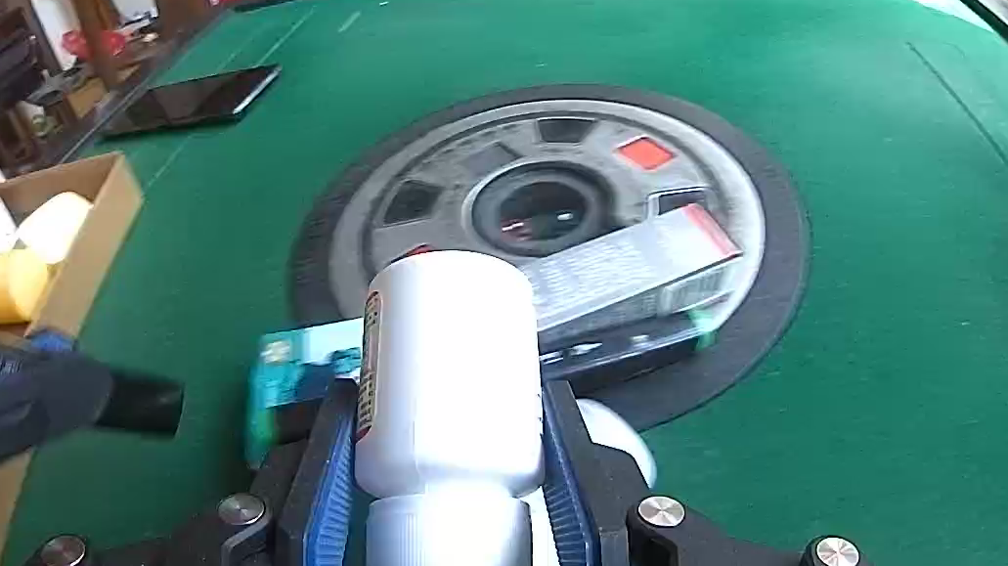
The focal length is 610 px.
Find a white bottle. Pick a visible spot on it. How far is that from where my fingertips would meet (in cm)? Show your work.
Where the fingertips would meet: pixel (450, 420), depth ≈ 12.9 cm
White bottle: pixel (451, 355), depth ≈ 10.4 cm
Ahead = object depth - fingertip depth = 10.4 - 12.9 = -2.5 cm
Right of the fingertips ≈ 0.0 cm
Down from the fingertips ≈ -1.9 cm
Distance = √(ahead² + right² + down²) = √((-2.5)² + 0.0² + (-1.9)²) = 3.1 cm
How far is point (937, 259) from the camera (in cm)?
18.8
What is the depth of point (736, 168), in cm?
25.4
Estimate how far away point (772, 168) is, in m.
0.249
